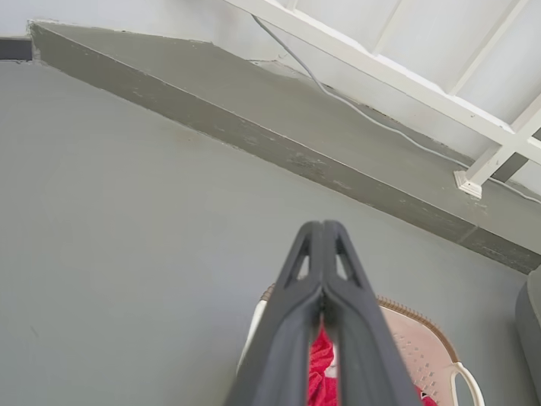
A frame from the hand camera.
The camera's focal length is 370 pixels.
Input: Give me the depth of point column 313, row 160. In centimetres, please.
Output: 78.8
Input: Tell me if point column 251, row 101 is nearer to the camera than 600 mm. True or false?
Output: False
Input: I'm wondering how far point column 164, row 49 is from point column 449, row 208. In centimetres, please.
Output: 72.7
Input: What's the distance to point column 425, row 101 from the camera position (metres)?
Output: 0.781
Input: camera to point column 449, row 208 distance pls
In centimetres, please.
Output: 81.9
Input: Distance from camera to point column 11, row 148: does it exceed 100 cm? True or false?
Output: False
